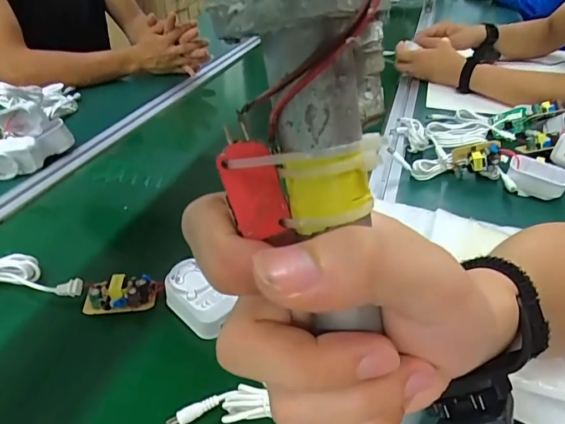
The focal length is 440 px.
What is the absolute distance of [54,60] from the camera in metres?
0.95

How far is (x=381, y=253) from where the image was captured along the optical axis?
0.11 m

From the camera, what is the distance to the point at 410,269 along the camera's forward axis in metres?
0.12

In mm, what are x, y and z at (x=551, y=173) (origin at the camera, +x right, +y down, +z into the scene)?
(343, -49, 537)

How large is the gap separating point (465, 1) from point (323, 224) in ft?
6.68

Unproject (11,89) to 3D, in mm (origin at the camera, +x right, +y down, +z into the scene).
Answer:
(-455, -207, 764)

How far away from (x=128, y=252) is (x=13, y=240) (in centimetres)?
13.0

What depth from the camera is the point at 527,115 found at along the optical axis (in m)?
0.66

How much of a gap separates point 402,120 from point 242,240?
64.7 centimetres

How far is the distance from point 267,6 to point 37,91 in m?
0.87

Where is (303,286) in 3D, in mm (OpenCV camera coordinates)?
(5, 19, 109)

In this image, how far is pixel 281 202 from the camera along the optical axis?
130 millimetres

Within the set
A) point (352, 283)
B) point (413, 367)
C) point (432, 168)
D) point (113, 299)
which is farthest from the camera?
point (432, 168)

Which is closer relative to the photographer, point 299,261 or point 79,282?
point 299,261

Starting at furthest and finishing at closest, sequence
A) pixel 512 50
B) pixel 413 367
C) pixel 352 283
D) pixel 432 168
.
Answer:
1. pixel 512 50
2. pixel 432 168
3. pixel 413 367
4. pixel 352 283

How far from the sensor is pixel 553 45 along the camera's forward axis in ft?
3.40

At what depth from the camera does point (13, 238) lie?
543 millimetres

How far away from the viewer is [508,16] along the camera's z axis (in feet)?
5.43

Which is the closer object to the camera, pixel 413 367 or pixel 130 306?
pixel 413 367

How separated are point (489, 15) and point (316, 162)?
6.190 ft

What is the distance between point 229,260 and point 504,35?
1073 millimetres

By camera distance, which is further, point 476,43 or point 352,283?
point 476,43

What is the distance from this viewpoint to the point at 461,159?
1.879ft
